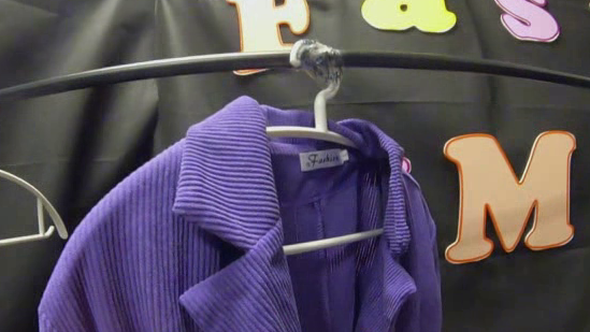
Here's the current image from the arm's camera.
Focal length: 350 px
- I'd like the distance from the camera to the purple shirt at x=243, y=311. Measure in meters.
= 0.133
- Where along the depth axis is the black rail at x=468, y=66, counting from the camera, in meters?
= 0.279
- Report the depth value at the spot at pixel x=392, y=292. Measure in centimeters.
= 23.1
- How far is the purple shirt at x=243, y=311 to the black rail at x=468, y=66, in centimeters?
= 29.3
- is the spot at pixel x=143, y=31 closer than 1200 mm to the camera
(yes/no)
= yes
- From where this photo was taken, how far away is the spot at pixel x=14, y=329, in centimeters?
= 37.7
